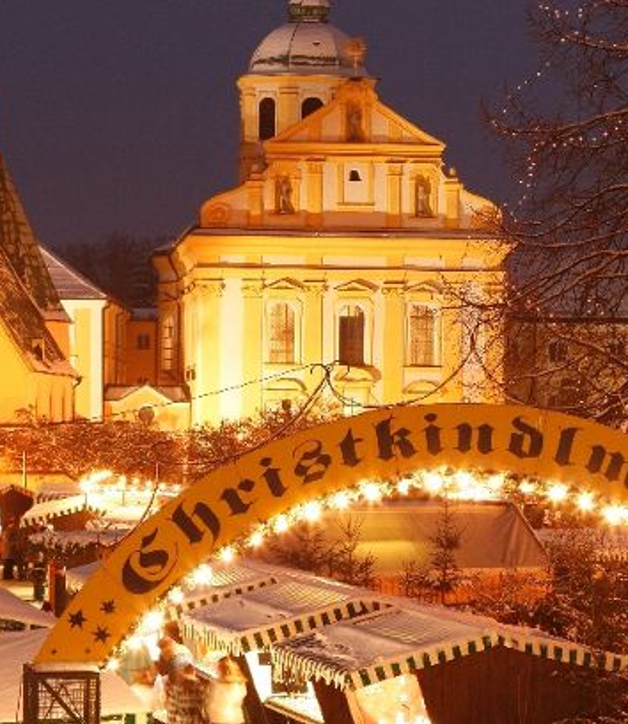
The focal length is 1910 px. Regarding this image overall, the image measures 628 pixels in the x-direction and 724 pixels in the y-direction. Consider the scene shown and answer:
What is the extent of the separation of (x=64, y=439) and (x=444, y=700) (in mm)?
39751

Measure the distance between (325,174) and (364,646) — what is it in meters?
51.6

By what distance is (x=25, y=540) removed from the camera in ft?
124

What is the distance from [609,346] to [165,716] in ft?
16.6

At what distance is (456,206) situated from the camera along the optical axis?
66292 mm

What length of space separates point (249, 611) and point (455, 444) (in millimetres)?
7197

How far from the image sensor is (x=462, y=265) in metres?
64.9

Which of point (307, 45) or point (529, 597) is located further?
point (307, 45)

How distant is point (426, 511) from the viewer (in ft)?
99.4

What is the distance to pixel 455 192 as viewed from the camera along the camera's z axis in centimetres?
6624

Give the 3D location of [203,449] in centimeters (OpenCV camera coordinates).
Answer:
(-273, 216, 4695)

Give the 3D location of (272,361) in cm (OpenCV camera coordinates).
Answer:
(-145, -3, 6627)

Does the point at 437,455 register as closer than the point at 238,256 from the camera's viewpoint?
Yes

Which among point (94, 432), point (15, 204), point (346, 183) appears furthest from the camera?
point (15, 204)

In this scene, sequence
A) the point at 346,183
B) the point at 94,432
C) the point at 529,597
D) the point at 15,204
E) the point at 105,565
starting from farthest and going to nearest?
the point at 15,204 → the point at 346,183 → the point at 94,432 → the point at 529,597 → the point at 105,565

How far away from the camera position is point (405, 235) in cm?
6567

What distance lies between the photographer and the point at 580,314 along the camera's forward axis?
14.8m

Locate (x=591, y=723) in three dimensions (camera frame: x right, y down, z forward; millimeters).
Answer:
(2112, 2746, 14471)

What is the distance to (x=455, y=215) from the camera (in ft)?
217

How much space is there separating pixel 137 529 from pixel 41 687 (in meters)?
1.04

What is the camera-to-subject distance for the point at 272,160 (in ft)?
217

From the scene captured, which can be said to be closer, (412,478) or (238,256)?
(412,478)

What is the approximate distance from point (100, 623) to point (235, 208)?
2204 inches
